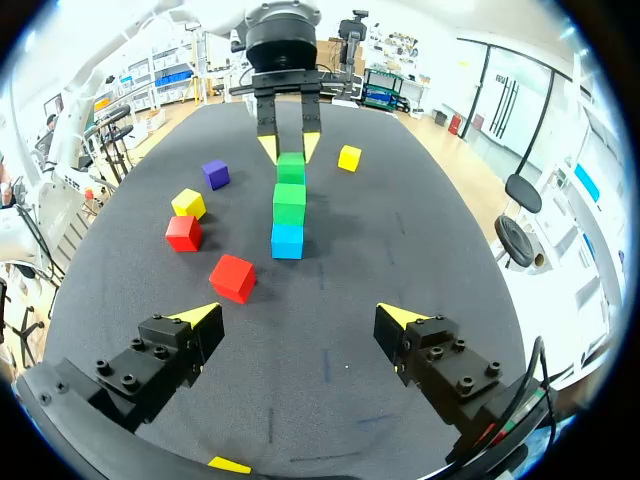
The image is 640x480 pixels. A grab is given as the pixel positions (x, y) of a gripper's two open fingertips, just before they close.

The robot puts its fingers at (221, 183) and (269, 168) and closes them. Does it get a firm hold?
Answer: No

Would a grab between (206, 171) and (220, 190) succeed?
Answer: Yes

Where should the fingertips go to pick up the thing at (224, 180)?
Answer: [[200, 186], [231, 172]]

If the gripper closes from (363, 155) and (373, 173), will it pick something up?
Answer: No

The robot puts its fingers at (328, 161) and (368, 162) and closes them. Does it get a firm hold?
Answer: Yes

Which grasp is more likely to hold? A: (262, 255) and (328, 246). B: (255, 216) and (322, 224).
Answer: B

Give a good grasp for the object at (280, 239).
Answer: [[263, 222], [313, 224]]

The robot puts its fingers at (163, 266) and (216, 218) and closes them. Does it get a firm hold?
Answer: Yes

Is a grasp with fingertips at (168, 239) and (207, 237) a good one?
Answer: Yes

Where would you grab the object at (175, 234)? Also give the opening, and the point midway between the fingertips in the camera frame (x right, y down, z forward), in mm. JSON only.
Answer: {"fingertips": [[164, 257], [210, 221]], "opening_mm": 71, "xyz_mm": [-136, 7, 215]}

